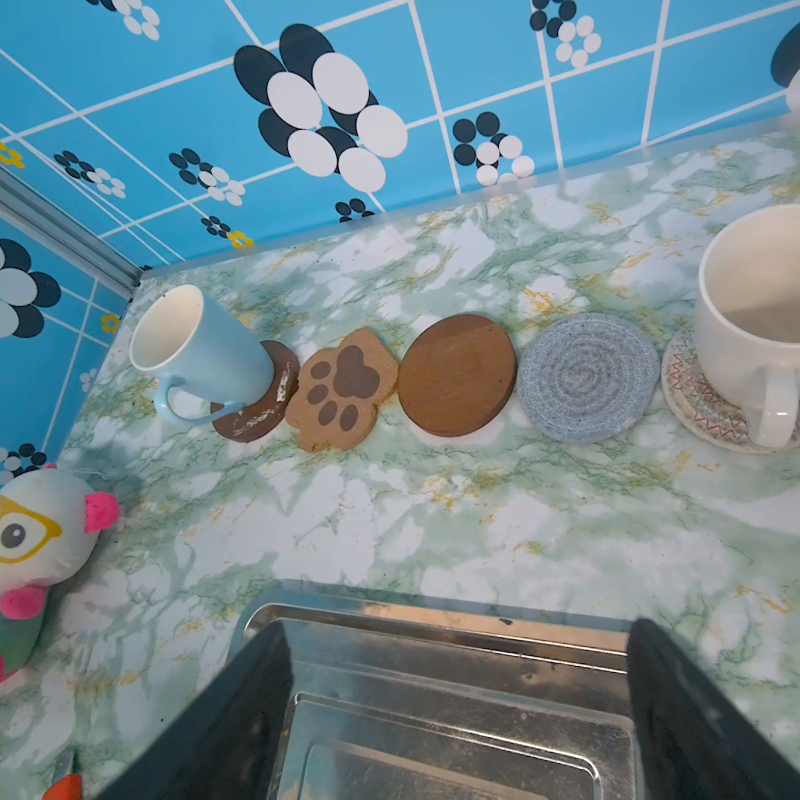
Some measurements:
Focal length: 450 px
Question: State the distance between the gripper fingertips and the grey woven coaster seen at (588,379).
Answer: around 285 millimetres

Question: Quick one: fingertip distance to the paw coaster seen at (342,387)?
Answer: around 368 millimetres

Question: What is the separation between the fingertips and the dark brown disc coaster seen at (259,417)?
Answer: around 417 millimetres

Question: From fingertips to the whitish woven coaster seen at (703,402), what's the distance?
Answer: around 286 millimetres

